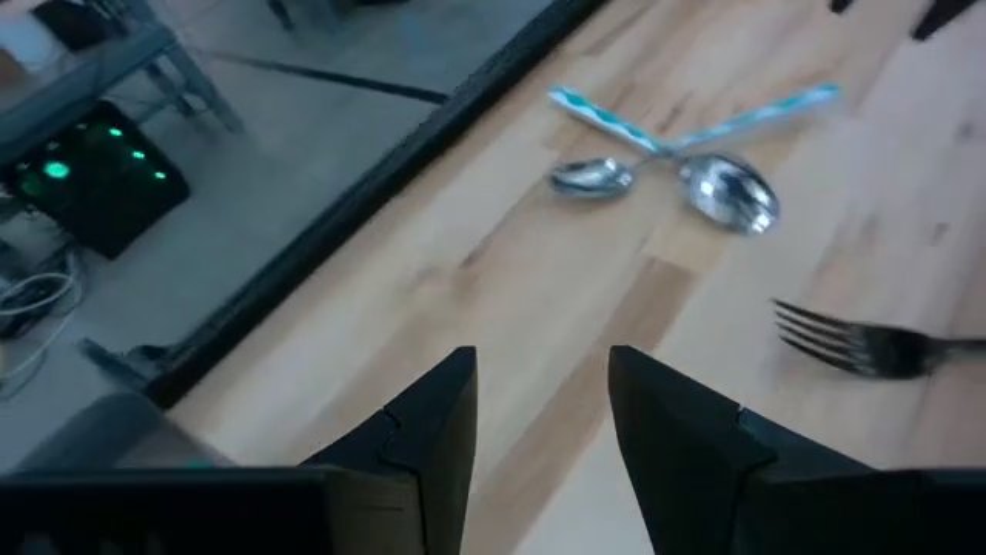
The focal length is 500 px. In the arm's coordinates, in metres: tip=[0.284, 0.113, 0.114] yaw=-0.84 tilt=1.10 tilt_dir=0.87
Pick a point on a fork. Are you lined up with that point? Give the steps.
Fork: at (878, 352)
Spot straight below the gripper: (604, 530)
Error right in the picture: about 0.124 m
Error up in the picture: about 0.059 m
Picture right, in the arm's axes = (cos(yaw), sin(yaw)) = (cos(-0.84), sin(-0.84)) = (0.667, -0.745)
Picture up, in the arm's axes = (-sin(yaw), cos(yaw)) = (0.745, 0.667)
Move = error right * picture right + error up * picture up = 0.124 * (0.667, -0.745) + 0.059 * (0.745, 0.667) = (0.127, -0.053) m
New position = tip + move = (0.284, 0.113) + (0.127, -0.053) = (0.411, 0.060) m
Length of the move = sqrt(0.127^2 + (-0.053)^2) = 0.138 m
Lined up (within 0.02 m)? 0.138 >= 0.02, so no
